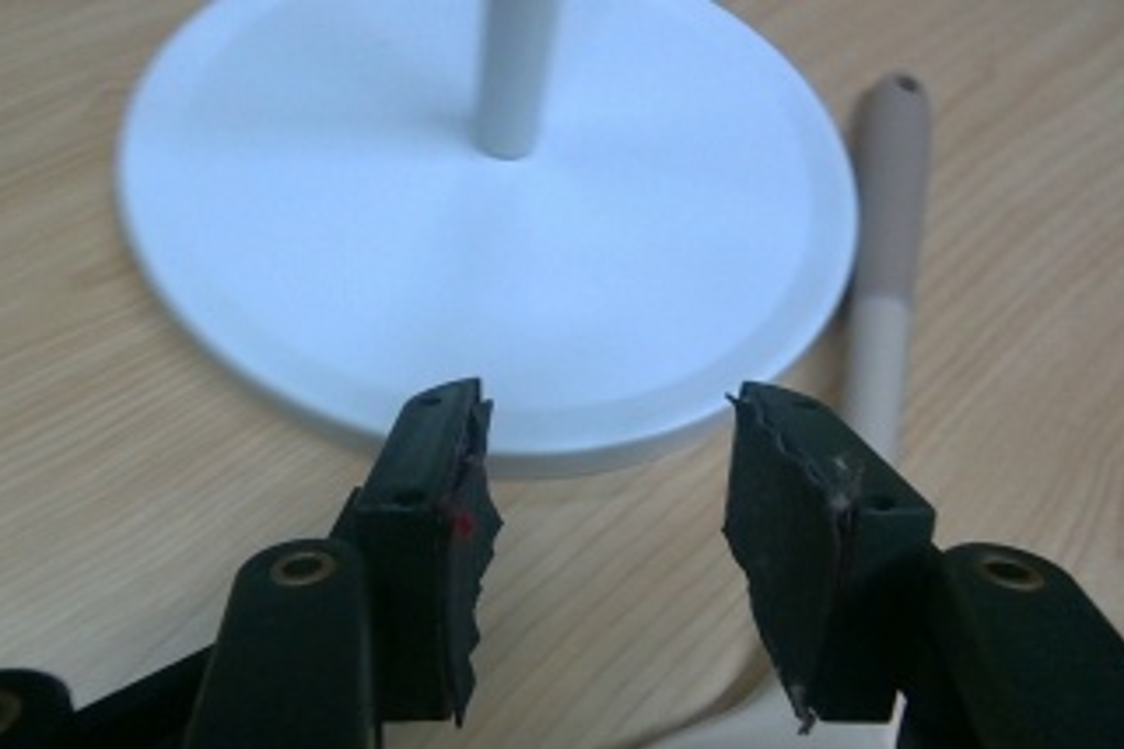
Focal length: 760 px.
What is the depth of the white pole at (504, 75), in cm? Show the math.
Real size: about 1.7 cm
Edges: (480, 72), (542, 82)
Size in the image = sqrt((542 - 480)^2 + (82 - 72)^2) = 63 px
Depth = focal length * real size / size in the image = 760 * 1.7 / 63 = 20.5 cm
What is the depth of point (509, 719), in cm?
15.5
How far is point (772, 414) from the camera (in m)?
0.094
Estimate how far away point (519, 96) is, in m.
0.205
